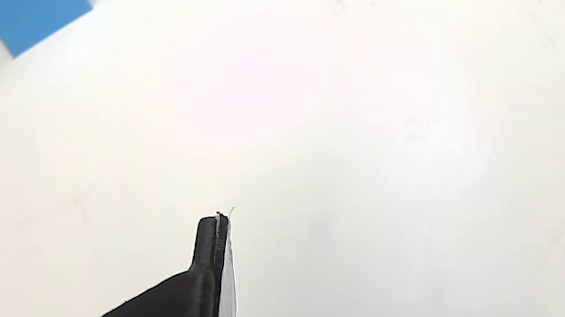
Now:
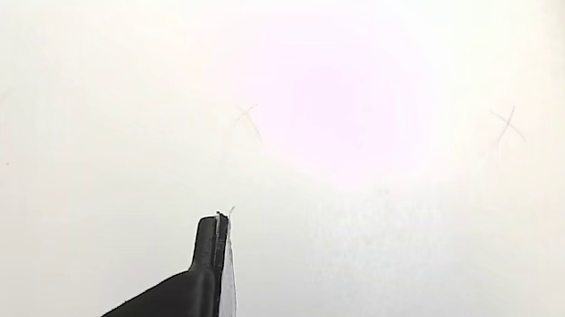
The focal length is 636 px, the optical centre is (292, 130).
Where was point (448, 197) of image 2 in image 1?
out of view
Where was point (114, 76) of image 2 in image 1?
[207, 194]
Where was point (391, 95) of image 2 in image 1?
[464, 230]
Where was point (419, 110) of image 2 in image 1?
[487, 245]
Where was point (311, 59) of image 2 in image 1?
[394, 191]
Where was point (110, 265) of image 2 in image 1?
out of view
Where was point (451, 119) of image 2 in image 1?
[514, 254]
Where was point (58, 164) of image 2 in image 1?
[151, 277]
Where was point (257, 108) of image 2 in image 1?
[341, 238]
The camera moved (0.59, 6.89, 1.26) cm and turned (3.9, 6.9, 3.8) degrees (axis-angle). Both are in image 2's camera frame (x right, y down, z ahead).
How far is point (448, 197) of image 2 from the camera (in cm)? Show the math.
Match in image 1: out of view, so can't triangulate
Depth ~ 22.8 cm
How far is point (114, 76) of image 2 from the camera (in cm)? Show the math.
Match in image 1: (207, 194)
Lens distortion: too large to triangulate
Depth ~ 23.9 cm
